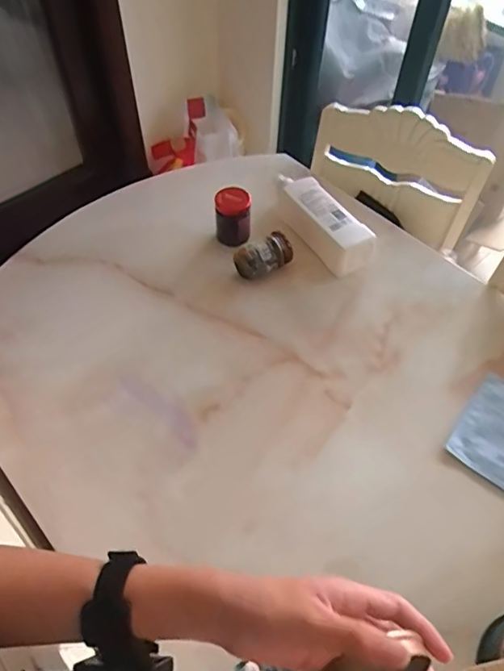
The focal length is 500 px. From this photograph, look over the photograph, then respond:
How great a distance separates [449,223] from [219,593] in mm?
983

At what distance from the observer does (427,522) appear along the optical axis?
0.670m

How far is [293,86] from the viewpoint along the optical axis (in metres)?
2.004

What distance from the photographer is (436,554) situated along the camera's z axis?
64.6 cm

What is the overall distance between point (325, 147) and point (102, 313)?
64.3 centimetres

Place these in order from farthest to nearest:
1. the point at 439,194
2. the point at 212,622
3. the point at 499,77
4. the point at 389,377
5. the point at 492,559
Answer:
the point at 499,77, the point at 439,194, the point at 389,377, the point at 492,559, the point at 212,622

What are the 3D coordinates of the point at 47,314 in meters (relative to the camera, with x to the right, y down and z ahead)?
(-0.347, -0.035, 0.844)

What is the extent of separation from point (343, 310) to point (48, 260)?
54.4 cm

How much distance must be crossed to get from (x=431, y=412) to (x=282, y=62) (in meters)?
1.655

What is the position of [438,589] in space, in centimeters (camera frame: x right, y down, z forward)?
(23.2, 31.8, 62.1)

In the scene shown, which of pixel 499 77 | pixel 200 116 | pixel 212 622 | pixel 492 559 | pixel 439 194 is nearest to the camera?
pixel 212 622

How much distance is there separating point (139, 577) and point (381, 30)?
7.868 ft

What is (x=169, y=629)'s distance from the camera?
35.1 centimetres

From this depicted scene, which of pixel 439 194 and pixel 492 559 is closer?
pixel 492 559

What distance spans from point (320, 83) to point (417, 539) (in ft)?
6.012

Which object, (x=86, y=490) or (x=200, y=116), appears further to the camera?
(x=200, y=116)

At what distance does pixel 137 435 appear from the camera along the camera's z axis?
28.99 inches

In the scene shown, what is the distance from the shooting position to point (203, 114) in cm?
189.6

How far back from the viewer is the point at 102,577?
36.3cm

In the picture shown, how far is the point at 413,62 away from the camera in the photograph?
151.9cm

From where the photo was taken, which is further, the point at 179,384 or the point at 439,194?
the point at 439,194

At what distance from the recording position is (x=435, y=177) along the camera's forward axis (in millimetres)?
1051

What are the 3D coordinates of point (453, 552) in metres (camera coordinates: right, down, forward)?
(0.263, 0.283, 0.648)
